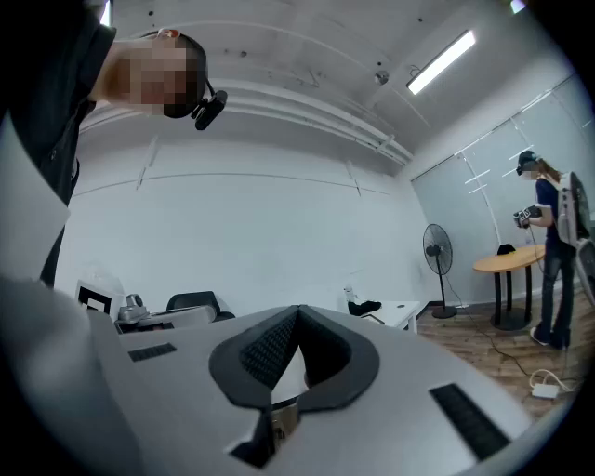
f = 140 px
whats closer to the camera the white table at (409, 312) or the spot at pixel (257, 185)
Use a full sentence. Depth-wise, of the white table at (409, 312) and the spot at pixel (257, 185), the nearer is the white table at (409, 312).
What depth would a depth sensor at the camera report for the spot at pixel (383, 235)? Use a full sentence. The z-distance from the camera to the spot at pixel (383, 235) is 5.7 ft.
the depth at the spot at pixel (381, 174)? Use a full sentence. From where the picture was taken, the spot at pixel (381, 174) is about 7.4 ft away.
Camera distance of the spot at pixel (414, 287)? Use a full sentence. The spot at pixel (414, 287) is at a depth of 5.7 ft.
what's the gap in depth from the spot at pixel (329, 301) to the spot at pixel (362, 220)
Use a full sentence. From the viewpoint, the spot at pixel (362, 220) is farther than the spot at pixel (329, 301) by approximately 1.5 ft.
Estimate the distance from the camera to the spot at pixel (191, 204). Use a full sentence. Along the camera's viewing axis, the spot at pixel (191, 204) is 3.3 ft out.
